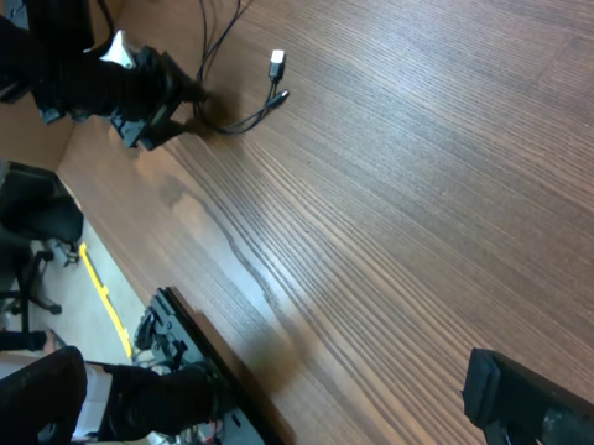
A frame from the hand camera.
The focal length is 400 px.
Calculate the end-effector-frame translation, excluding approach, that aligns the gripper with the plug at (279, 55).
A) 0.006 m left, 0.055 m down B) 0.006 m left, 0.055 m up
Answer: B
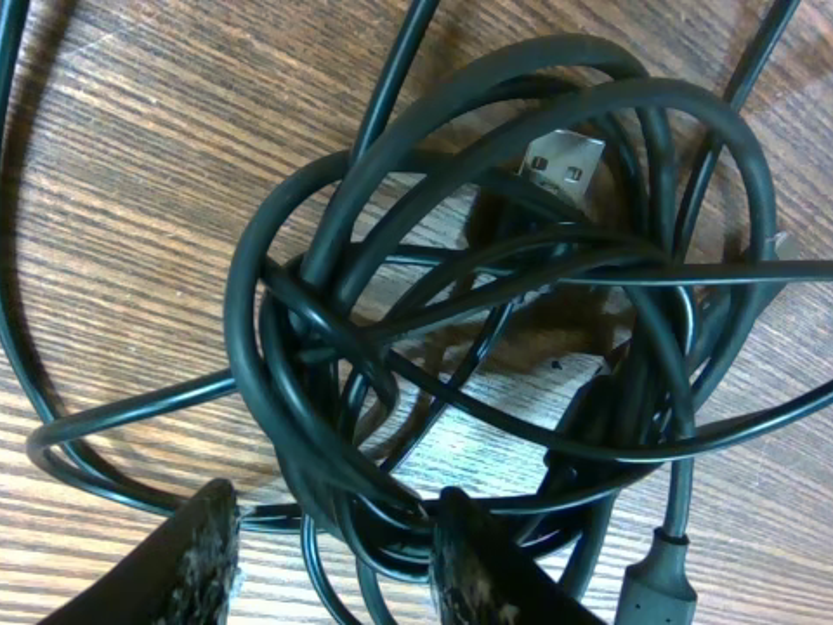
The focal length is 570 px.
Calculate the end-effector-frame translation, excluding approach, that aligns the gripper with the small plug at (656, 596).
A) 0.069 m right, 0.036 m up B) 0.069 m left, 0.036 m down C) 0.069 m right, 0.036 m down D) 0.069 m left, 0.036 m up
Answer: C
